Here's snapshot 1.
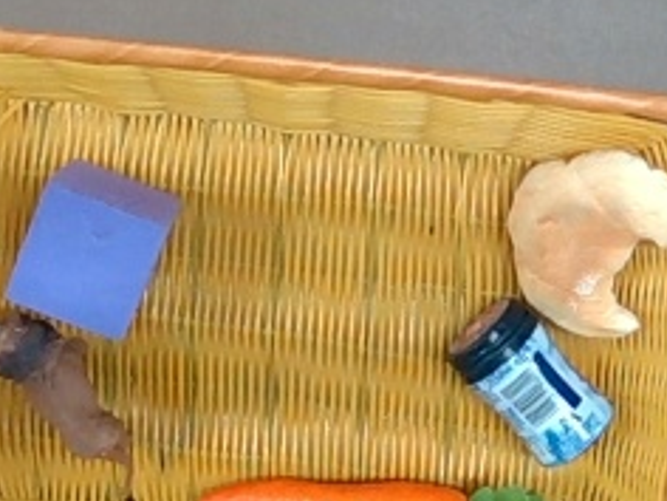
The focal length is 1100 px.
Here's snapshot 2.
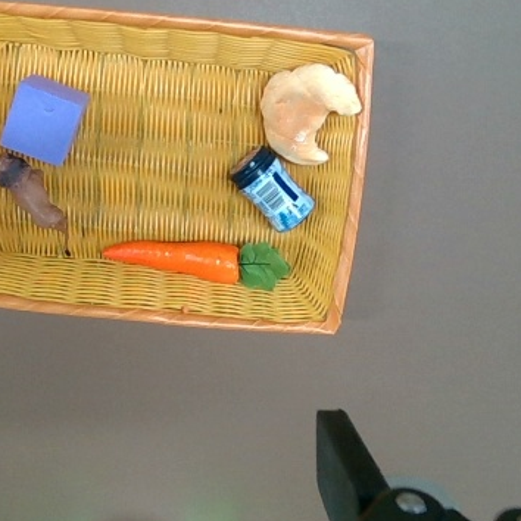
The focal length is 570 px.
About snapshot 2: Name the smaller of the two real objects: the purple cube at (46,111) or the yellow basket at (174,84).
purple cube

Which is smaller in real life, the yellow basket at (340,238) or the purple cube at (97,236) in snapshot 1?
purple cube

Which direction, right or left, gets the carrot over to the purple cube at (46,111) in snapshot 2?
left

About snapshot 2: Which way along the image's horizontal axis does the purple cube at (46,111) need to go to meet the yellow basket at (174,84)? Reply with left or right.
right

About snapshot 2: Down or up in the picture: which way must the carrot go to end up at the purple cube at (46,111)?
up

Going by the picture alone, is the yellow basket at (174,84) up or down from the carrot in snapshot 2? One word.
up

